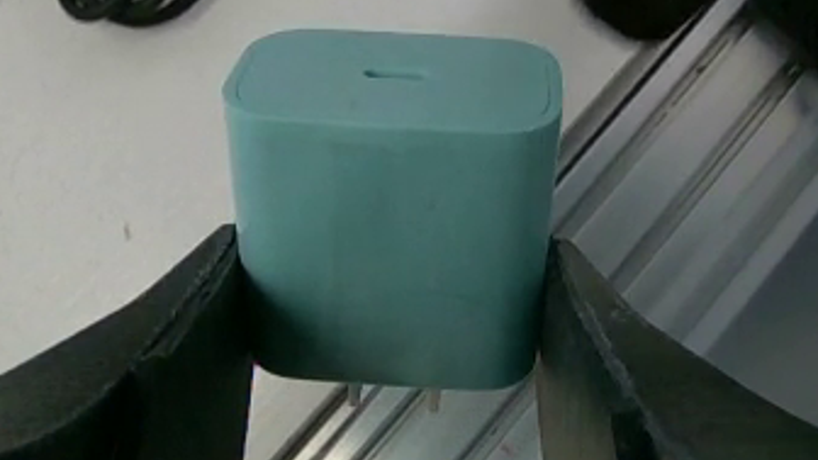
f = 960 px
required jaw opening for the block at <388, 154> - 0.040 m
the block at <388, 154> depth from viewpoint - 0.116 m
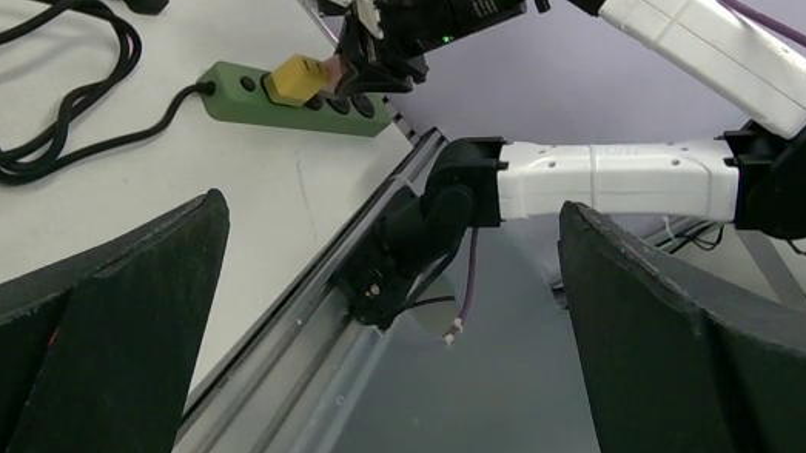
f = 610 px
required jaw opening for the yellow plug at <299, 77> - 0.038 m
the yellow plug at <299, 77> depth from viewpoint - 0.540 m
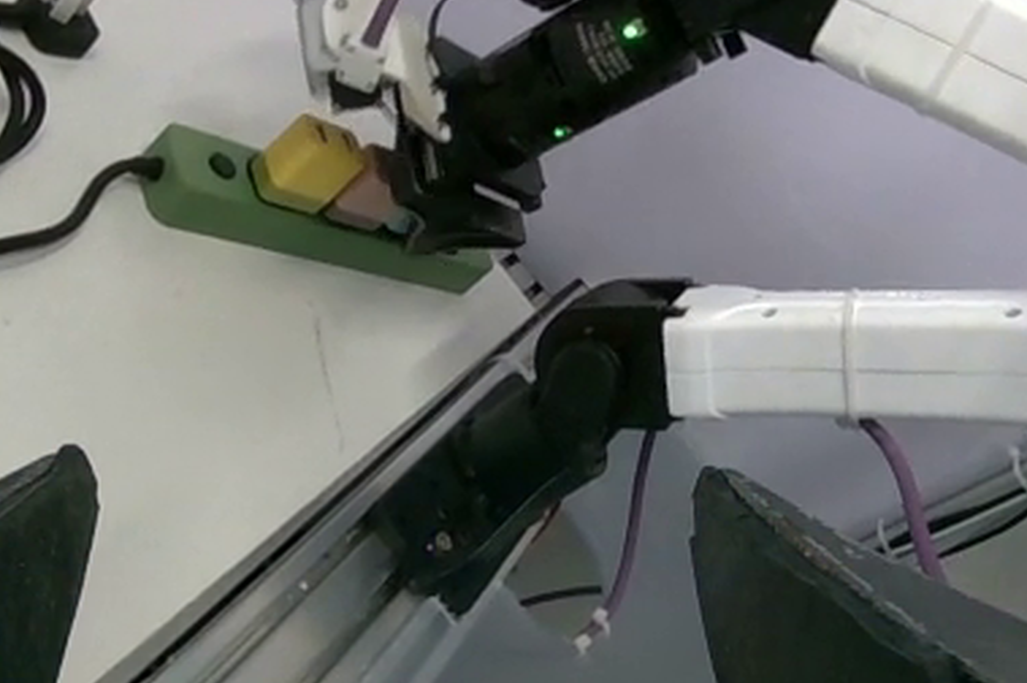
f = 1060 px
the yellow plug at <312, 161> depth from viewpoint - 0.540 m
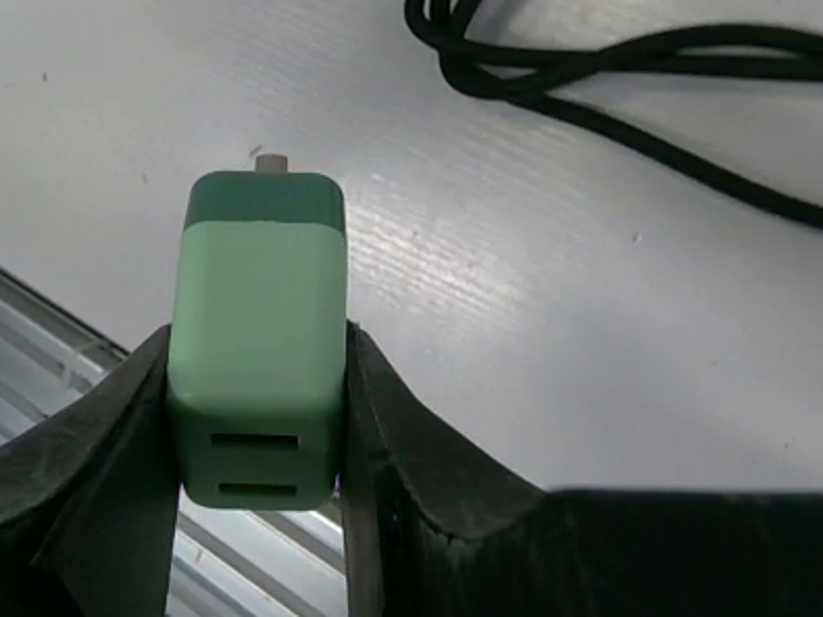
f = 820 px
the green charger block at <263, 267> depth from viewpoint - 0.124 m
